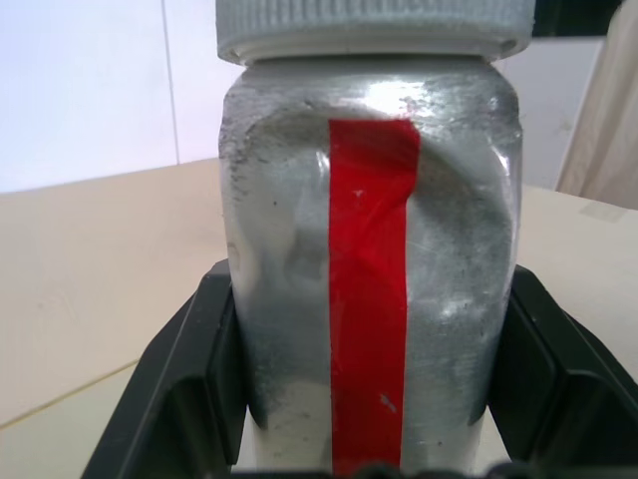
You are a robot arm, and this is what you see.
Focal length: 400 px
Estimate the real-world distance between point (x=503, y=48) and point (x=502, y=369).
I'd say 0.053 meters.

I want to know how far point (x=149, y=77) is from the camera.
It's 0.604 meters away.

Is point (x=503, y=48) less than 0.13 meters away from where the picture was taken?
Yes.

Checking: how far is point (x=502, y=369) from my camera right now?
I'd estimate 0.070 meters.

